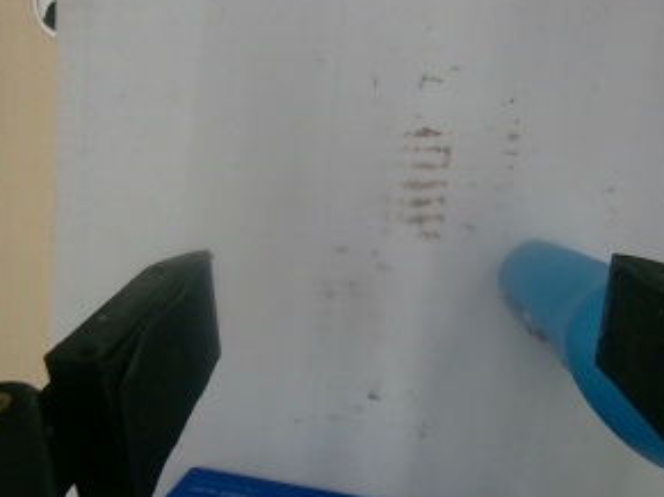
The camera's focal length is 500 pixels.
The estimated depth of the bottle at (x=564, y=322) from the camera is 0.178 m.
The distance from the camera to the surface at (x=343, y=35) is 0.322 m.
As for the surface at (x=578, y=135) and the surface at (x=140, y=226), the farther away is the surface at (x=140, y=226).
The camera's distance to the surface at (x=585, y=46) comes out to 0.296 m.
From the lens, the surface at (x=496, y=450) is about 0.329 m away.
